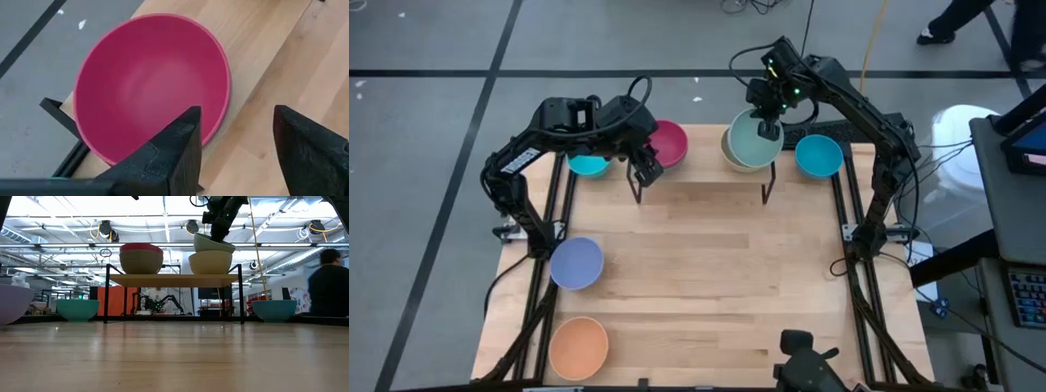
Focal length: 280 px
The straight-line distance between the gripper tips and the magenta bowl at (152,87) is 213 millimeters.
